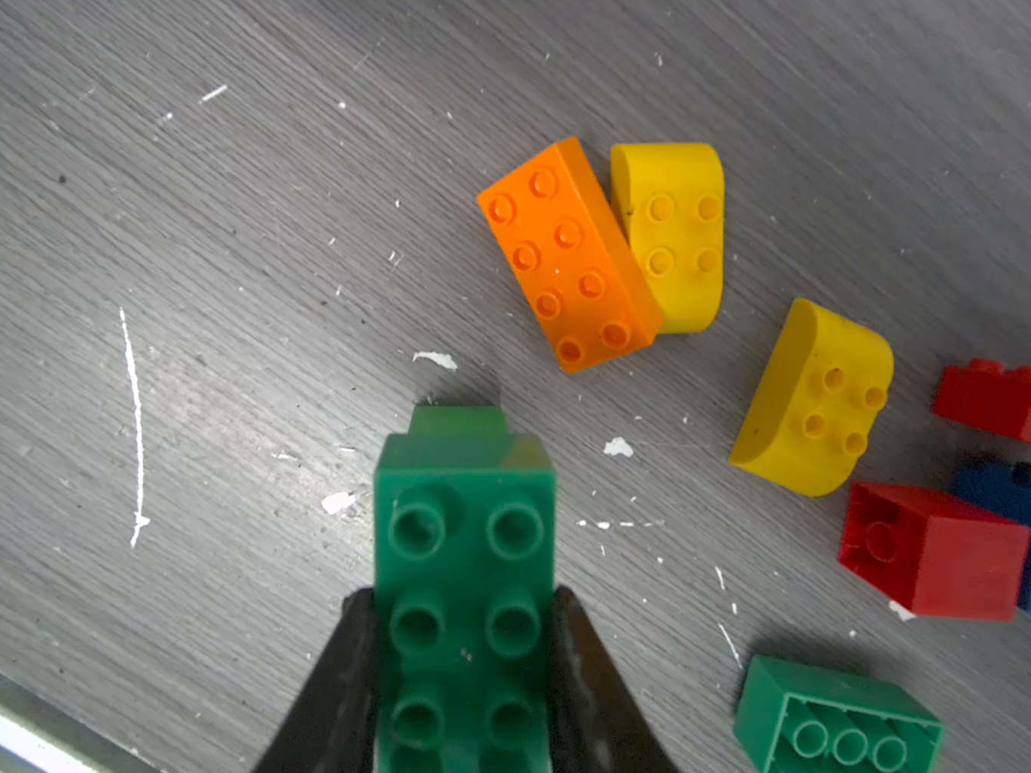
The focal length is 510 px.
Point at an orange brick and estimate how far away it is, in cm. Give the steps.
Position in the image: (550, 215)
Edges: (524, 164), (618, 355)
Span in pixels = √((618 − 524)² + (355 − 164)²) = 213 px
True span ≈ 6.1 cm
Depth = focal length × true span ÷ span in pixels = 510 × 6.1 ÷ 213 = 14.6 cm
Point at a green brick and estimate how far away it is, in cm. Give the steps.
Position in the image: (463, 479)
Edges: (375, 589), (553, 589)
Span in pixels = 553 − 375 = 178 px
True span ≈ 2.9 cm
Depth = focal length × true span ÷ span in pixels = 510 × 2.9 ÷ 178 = 8.3 cm
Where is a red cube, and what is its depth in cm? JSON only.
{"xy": [925, 546], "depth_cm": 16.9}
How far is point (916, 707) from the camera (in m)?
0.191
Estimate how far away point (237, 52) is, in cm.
17.1
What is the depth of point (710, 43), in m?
0.182
